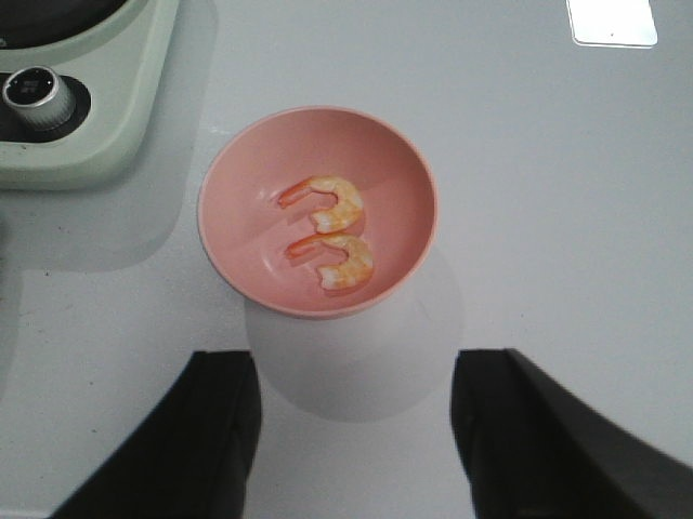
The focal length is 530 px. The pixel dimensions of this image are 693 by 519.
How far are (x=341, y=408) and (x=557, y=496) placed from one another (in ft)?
0.804

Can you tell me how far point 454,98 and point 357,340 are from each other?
200mm

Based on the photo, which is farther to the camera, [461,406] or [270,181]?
[270,181]

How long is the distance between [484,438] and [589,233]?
306mm

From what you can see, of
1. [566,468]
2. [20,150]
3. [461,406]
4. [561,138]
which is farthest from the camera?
[561,138]

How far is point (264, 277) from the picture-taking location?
1.080 feet

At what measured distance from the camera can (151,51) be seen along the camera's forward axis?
0.346 meters

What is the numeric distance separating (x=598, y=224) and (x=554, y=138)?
71 mm

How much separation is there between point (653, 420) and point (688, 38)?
30.8cm

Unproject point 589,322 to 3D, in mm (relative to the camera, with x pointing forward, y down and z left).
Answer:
(334, 47, -153)

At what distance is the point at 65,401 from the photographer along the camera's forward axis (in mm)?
312

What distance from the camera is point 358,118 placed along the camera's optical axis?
32.7cm

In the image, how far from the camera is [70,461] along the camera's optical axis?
300 mm

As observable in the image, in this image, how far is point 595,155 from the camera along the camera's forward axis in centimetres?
38.4

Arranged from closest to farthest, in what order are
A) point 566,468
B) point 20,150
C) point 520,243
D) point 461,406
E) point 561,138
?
point 566,468, point 461,406, point 20,150, point 520,243, point 561,138

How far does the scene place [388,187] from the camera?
0.340 meters

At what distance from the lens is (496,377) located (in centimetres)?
10.2

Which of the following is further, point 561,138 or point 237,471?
point 561,138

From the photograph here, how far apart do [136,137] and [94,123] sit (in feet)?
0.083

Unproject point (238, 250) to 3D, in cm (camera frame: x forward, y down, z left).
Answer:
(32.4, 0.2, 6.4)

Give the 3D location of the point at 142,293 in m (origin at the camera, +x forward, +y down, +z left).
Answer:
(0.340, 0.030, 0.128)

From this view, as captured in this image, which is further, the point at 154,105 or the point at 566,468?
the point at 154,105

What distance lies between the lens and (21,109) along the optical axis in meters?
0.302
